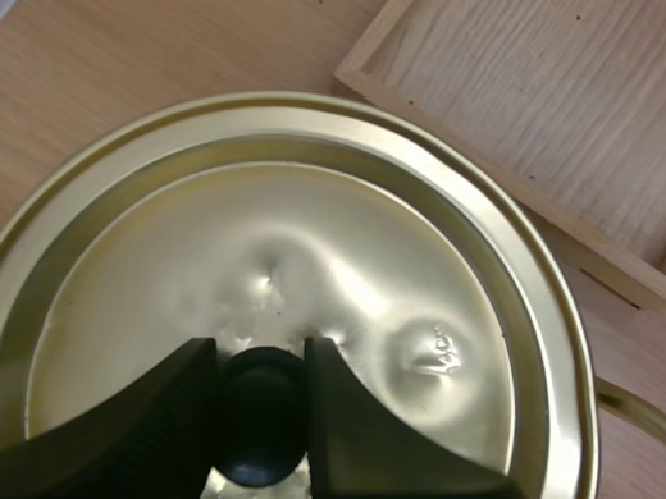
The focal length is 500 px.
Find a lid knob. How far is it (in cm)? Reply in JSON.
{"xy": [261, 431], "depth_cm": 11.2}
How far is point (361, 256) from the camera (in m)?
0.142
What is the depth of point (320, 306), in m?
0.140
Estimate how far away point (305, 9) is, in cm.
22.6
